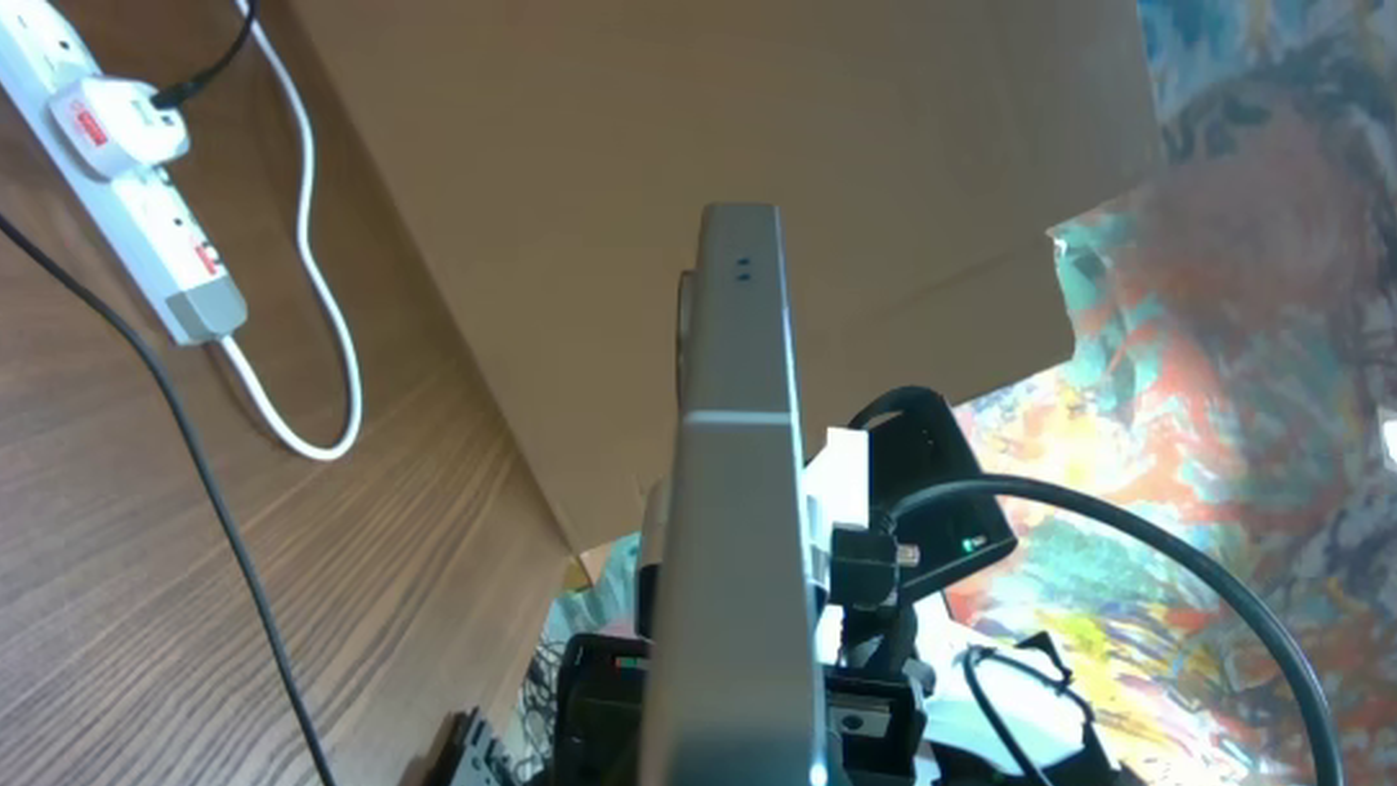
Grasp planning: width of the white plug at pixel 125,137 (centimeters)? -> Just about 4.7cm.
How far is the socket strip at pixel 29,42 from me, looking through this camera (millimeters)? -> It's about 450mm away.
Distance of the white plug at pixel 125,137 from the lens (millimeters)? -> It's 458mm away.
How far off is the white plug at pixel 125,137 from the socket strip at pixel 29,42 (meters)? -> 0.067m
